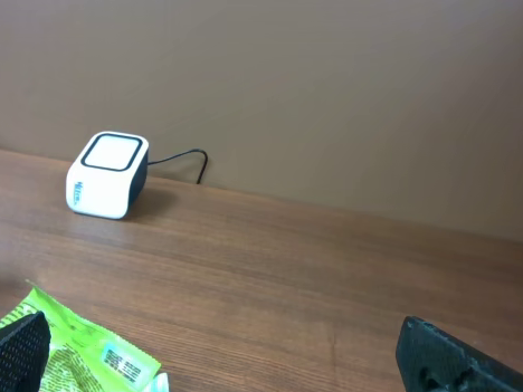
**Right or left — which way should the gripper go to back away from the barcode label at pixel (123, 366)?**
right

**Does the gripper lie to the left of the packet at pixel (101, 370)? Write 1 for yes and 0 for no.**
0

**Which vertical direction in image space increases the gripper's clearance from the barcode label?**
up

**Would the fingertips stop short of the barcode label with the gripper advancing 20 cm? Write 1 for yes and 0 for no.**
0

